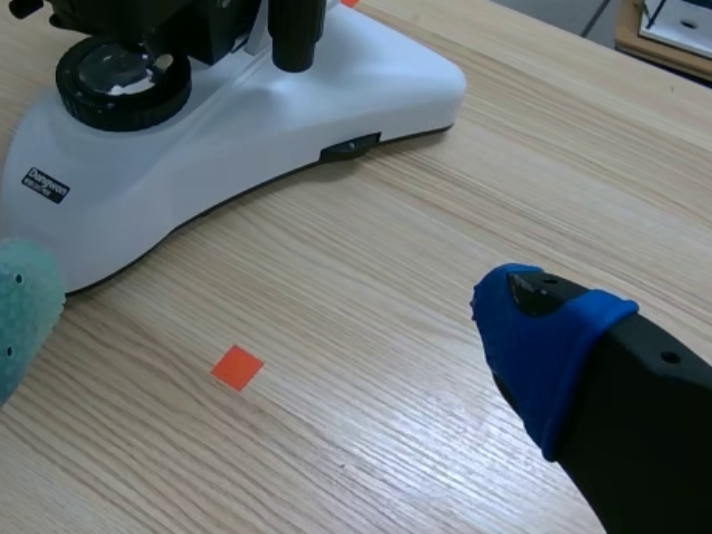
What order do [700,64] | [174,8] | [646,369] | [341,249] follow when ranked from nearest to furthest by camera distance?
1. [646,369]
2. [174,8]
3. [341,249]
4. [700,64]

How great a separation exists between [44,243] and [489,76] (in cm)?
34.3

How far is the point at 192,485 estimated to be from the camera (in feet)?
0.884

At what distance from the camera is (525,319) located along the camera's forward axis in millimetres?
106

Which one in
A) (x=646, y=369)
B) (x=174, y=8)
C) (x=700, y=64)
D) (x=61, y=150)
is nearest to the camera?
(x=646, y=369)

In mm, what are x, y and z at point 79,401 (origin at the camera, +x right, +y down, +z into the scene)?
(-133, 65, 282)

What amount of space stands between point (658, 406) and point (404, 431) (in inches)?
9.00

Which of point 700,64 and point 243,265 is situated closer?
point 243,265

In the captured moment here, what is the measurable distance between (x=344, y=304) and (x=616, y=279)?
0.555ft

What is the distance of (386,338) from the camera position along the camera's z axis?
0.328 meters

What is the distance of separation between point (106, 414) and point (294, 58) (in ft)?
0.642

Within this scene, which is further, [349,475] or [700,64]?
[700,64]

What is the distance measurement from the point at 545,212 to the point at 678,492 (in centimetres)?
33.5

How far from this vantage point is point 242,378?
30.2cm

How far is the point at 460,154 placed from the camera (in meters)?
0.417

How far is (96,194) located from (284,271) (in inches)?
4.33

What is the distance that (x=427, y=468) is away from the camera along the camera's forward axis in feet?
0.958

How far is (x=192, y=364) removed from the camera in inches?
11.87

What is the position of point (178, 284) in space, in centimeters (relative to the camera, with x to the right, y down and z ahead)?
(-9.7, 0.9, 32.6)

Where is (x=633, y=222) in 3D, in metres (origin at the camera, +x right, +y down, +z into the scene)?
(0.180, -0.029, 0.405)

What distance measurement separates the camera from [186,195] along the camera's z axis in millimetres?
311

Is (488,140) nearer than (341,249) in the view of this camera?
No

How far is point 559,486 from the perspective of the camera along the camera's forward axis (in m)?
0.297
